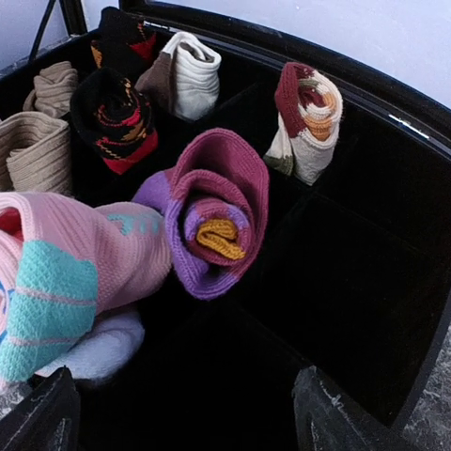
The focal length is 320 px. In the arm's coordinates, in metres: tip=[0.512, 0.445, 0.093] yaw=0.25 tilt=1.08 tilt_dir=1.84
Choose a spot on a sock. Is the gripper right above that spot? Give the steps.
Sock: pixel (113, 117)
Going straight down, the gripper lands at: (192, 407)
Offset right in the picture: about -0.038 m
Offset up in the picture: about 0.123 m
Picture right, in the arm's axes = (cos(yaw), sin(yaw)) = (cos(0.25), sin(0.25)) = (0.969, 0.247)
Picture up, in the arm's axes = (-sin(yaw), cos(yaw)) = (-0.247, 0.969)
Move = offset right * picture right + offset up * picture up = -0.038 * (0.969, 0.247) + 0.123 * (-0.247, 0.969) = (-0.067, 0.110) m
Target = tip + move = (0.512, 0.445) + (-0.067, 0.110) = (0.445, 0.555) m
Length of the move = sqrt((-0.067)^2 + 0.110^2) = 0.129 m
Lined up (within 0.02 m)? 0.129 >= 0.02, so no
